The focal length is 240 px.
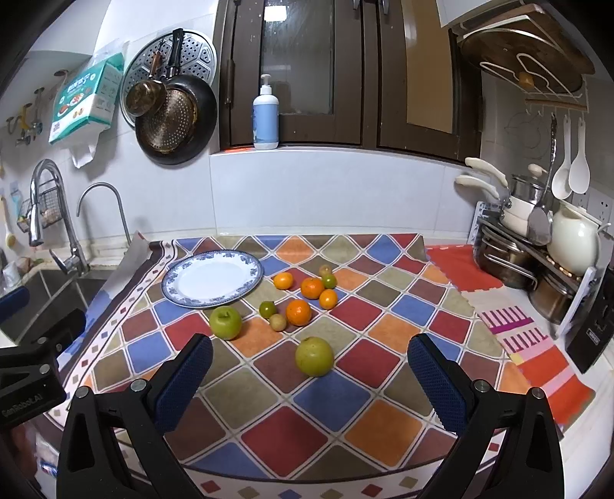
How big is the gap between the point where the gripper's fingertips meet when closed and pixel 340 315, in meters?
0.264

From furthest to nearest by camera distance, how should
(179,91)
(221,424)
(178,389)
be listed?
1. (179,91)
2. (221,424)
3. (178,389)

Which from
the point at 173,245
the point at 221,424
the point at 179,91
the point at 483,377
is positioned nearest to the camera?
the point at 221,424

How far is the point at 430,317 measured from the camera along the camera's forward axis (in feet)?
1.227

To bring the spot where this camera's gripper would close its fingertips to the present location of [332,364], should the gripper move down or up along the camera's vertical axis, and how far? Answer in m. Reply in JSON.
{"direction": "down", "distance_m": 0.087}

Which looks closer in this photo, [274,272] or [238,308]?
[238,308]

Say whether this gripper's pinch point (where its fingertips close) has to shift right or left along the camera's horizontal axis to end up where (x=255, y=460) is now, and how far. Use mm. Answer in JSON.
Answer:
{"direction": "left", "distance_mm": 57}

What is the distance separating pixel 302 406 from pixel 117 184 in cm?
70.6

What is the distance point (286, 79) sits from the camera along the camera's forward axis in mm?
469

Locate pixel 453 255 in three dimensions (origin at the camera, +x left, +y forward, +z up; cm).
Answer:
(-39.6, 56.9, 2.2)

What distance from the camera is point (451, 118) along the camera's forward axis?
1.657ft

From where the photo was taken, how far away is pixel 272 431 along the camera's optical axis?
206 millimetres

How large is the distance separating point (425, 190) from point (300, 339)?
1.582ft

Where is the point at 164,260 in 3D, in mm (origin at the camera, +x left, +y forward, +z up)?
(379, 531, 9)

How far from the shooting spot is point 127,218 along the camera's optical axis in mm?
530

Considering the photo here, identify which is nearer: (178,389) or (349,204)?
(178,389)

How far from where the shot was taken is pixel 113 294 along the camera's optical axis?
400 mm

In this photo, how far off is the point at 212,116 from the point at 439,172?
1.868ft

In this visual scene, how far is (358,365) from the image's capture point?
11.53 inches

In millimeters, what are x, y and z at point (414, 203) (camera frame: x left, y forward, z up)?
(-270, 560, 156)

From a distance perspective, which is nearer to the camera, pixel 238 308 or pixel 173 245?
pixel 238 308

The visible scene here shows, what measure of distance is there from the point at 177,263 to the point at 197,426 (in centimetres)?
42.5

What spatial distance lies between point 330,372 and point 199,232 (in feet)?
1.578

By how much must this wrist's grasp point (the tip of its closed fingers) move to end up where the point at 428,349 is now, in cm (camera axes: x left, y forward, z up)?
(-4.9, -4.2, 0.0)

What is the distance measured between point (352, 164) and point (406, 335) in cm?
38.6

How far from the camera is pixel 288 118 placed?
0.510m

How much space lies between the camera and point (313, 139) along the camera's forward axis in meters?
0.538
